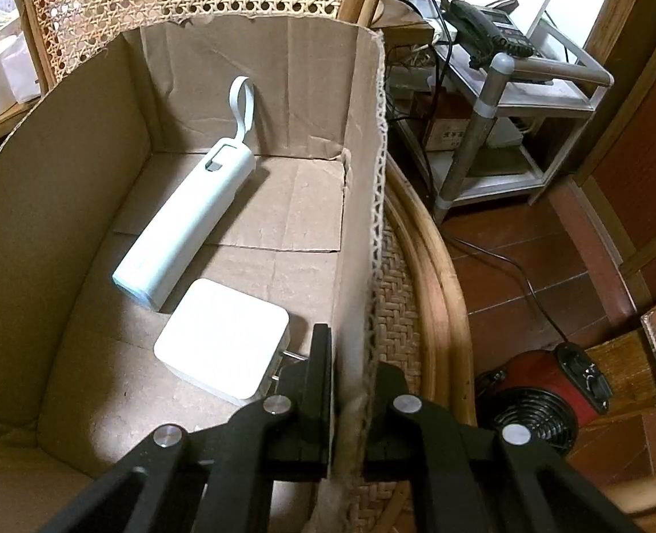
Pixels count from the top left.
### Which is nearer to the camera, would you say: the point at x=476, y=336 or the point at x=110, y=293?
point at x=110, y=293

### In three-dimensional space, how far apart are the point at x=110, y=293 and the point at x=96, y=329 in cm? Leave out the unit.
2.3

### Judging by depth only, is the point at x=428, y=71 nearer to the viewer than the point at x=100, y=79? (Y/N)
N

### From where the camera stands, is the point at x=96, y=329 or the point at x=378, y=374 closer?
point at x=378, y=374

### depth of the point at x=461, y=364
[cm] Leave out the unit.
16.9

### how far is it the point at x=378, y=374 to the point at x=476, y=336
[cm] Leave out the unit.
64.2

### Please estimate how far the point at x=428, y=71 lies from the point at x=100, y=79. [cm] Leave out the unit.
71.2

